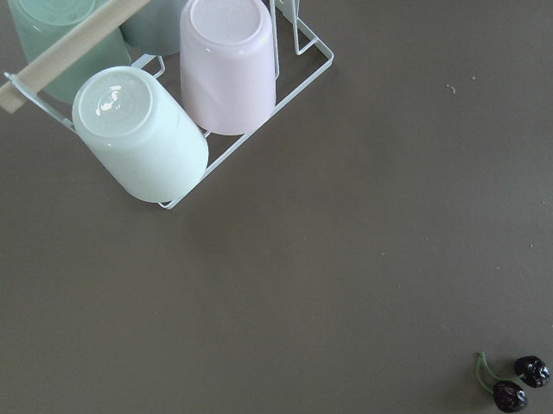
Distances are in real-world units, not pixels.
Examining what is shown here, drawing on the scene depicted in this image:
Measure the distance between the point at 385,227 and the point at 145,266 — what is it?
237 mm

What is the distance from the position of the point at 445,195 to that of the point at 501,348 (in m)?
0.16

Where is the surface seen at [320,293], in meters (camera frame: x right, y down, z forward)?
(0.042, 0.081, 0.387)

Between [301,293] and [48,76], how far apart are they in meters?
0.27

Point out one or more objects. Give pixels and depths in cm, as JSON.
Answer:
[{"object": "cherries", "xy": [510, 398], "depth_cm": 35.7}]

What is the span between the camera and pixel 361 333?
1.259 ft

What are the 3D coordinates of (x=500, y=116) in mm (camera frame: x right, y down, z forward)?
(231, -96, 413)

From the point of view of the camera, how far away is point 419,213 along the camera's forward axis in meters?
0.40

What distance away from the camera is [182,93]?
29.7cm

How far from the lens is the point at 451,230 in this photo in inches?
15.67

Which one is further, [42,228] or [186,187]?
[42,228]

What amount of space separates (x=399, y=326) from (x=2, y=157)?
42.2 centimetres

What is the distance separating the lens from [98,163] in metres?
0.40

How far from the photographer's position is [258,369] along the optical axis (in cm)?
37.8

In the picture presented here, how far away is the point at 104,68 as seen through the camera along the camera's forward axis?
28.3cm

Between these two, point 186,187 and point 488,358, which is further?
point 488,358

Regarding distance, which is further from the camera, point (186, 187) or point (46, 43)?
point (186, 187)

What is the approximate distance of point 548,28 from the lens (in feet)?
1.40
